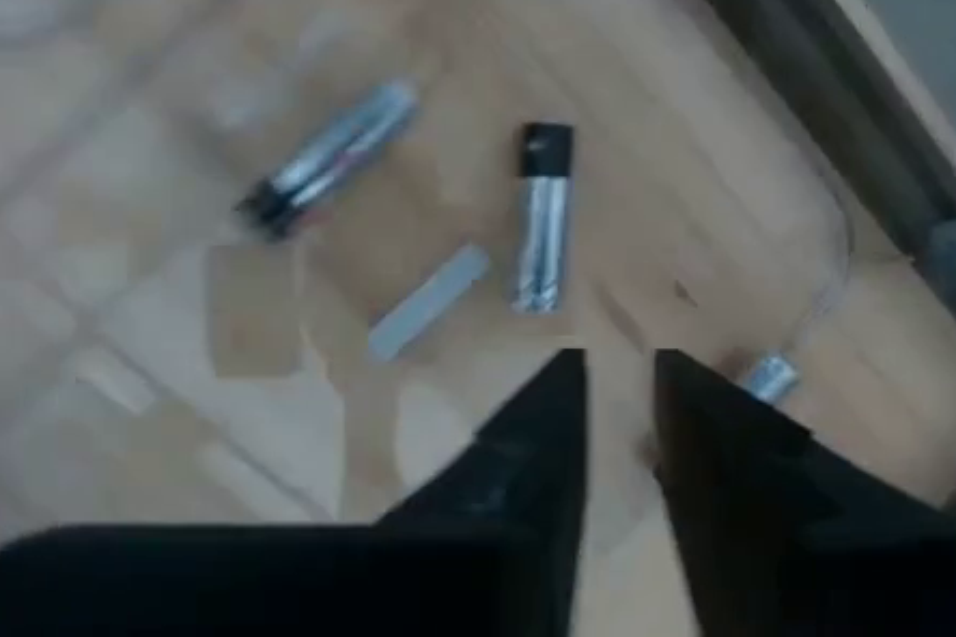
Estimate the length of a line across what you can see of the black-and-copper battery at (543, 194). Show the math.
True size ≈ 5.2 cm
Edge pixels: (535, 313), (548, 124)
Size in the image = √((548 - 535)² + (313 - 124)²) = 189 px
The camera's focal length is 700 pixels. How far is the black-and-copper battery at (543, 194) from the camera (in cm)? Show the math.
Distance from the camera = focal length × true size / size in the image = 700 × 5.2 / 189 = 19.3 cm
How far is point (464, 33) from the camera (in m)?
0.19
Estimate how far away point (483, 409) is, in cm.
19.9
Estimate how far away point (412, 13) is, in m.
0.19
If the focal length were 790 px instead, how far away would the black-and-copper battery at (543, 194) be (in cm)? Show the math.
Distance from the camera = focal length × true size / size in the image = 790 × 5.2 / 189 = 21.7 cm
